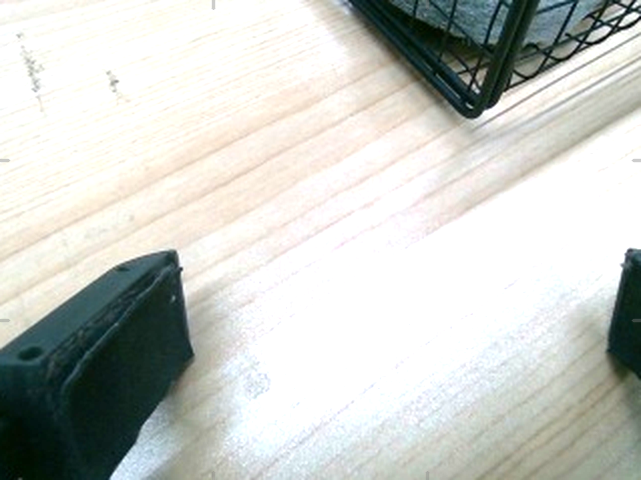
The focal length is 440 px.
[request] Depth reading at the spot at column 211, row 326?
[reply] About 4.1 inches
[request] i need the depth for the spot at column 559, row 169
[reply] About 4.6 inches
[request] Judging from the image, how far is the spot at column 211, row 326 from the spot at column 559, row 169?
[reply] About 3.9 inches
